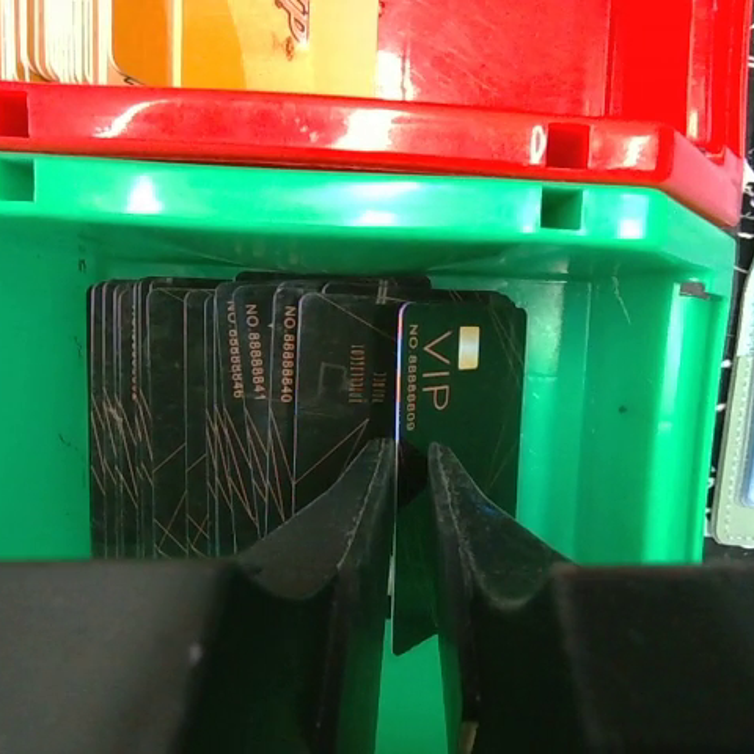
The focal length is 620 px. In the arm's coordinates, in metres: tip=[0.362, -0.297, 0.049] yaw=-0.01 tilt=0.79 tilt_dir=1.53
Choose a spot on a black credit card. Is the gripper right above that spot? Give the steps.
Black credit card: pixel (462, 349)
Going straight down, the gripper lands at: (409, 456)
Gap right in the picture ~ 0.014 m
Gap up in the picture ~ 0.025 m
Picture right, in the arm's axes = (cos(yaw), sin(yaw)) = (cos(-0.01), sin(-0.01)) = (1.000, -0.010)
Picture up, in the arm's axes = (-sin(yaw), cos(yaw)) = (0.010, 1.000)
Move = gap right * picture right + gap up * picture up = 0.014 * (1.000, -0.010) + 0.025 * (0.010, 1.000) = (0.014, 0.025) m
Target = tip + move = (0.362, -0.297) + (0.014, 0.025) = (0.376, -0.272) m
Length of the move = sqrt(0.014**2 + 0.025**2) = 0.029 m
Lined up (within 0.02 m)? 0.029 >= 0.02, so no
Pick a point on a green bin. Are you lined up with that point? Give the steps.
Green bin: pixel (654, 318)
Going straight down, the gripper lands at: (409, 456)
Gap right in the picture ~ 0.057 m
Gap up in the picture ~ 0.034 m
Picture right, in the arm's axes = (cos(yaw), sin(yaw)) = (cos(-0.01), sin(-0.01)) = (1.000, -0.010)
Picture up, in the arm's axes = (-sin(yaw), cos(yaw)) = (0.010, 1.000)
Move = gap right * picture right + gap up * picture up = 0.057 * (1.000, -0.010) + 0.034 * (0.010, 1.000) = (0.057, 0.033) m
Target = tip + move = (0.362, -0.297) + (0.057, 0.033) = (0.419, -0.264) m
Length of the move = sqrt(0.057**2 + 0.033**2) = 0.066 m
Lined up (within 0.02 m)? 0.066 >= 0.02, so no
